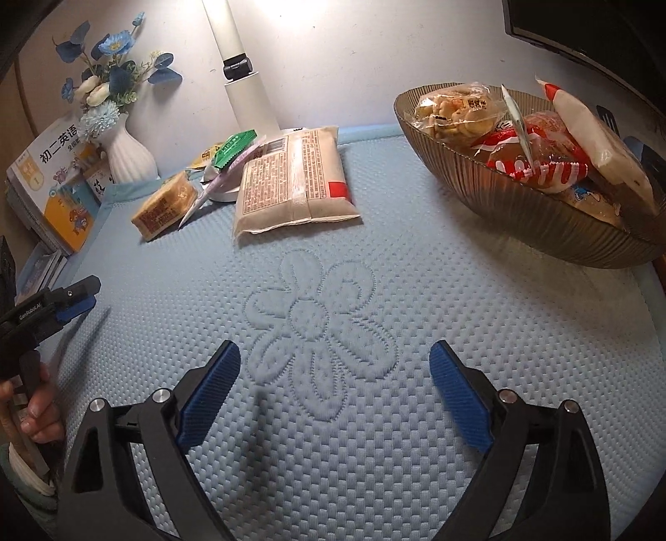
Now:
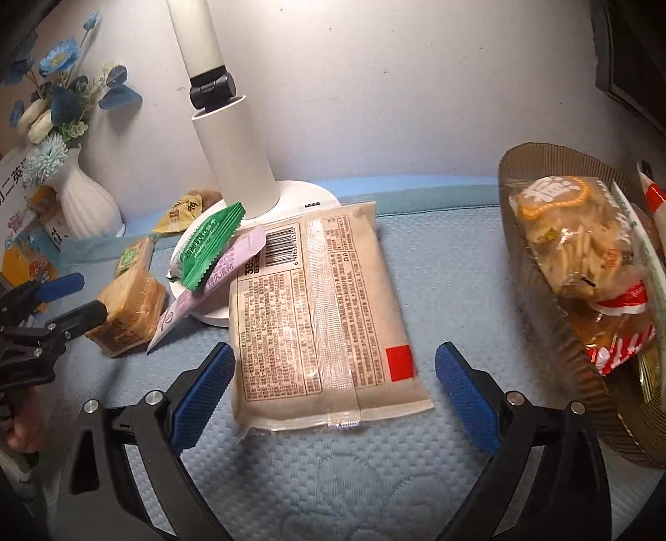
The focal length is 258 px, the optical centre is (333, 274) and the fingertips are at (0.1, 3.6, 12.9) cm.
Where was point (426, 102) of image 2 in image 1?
[385, 71]
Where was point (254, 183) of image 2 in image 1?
[265, 127]
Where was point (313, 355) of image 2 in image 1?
[285, 185]
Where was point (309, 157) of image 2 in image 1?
[305, 118]
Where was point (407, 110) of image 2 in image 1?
[371, 78]
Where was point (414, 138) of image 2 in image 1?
[378, 97]
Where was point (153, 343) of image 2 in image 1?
[185, 219]
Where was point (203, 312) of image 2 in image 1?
[224, 191]
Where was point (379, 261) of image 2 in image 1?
[333, 149]
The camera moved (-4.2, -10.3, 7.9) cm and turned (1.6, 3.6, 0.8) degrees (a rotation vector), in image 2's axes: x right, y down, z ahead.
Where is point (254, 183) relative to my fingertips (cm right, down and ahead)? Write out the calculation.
In image 1: (265, 127)
Lens distortion: too large to triangulate
Estimated depth ≈ 19.3 cm
Right of the camera ≈ -6.4 cm
Down from the camera ≈ -7.4 cm
Offset = (right, down, depth) - fingertips = (-6.4, -7.4, 19.3) - (0.1, 3.6, 12.9) = (-6.5, -11.0, 6.4) cm
Would closing now pinch that exact spot? no
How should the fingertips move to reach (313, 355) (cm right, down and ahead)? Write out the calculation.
In image 1: (285, 185)
Lens distortion: too large to triangulate
Estimated depth ≈ 11.5 cm
Right of the camera = (x - centre x) * depth / focal length = (313 - 333) * 11.5 / 258 = -0.9 cm
Down from the camera = (y - centre y) * depth / focal length = (355 - 274) * 11.5 / 258 = 3.6 cm
Offset = (right, down, depth) - fingertips = (-0.9, 3.6, 11.5) - (0.1, 3.6, 12.9) = (-1.0, 0.0, -1.4) cm
Would closing now pinch that exact spot? yes
